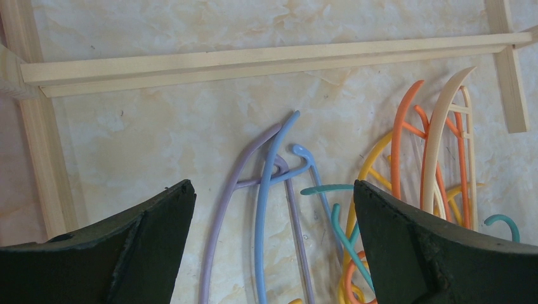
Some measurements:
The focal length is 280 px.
- my fingertips and the wooden rack seen at x=68, y=78, less than 40 cm apart?
= yes
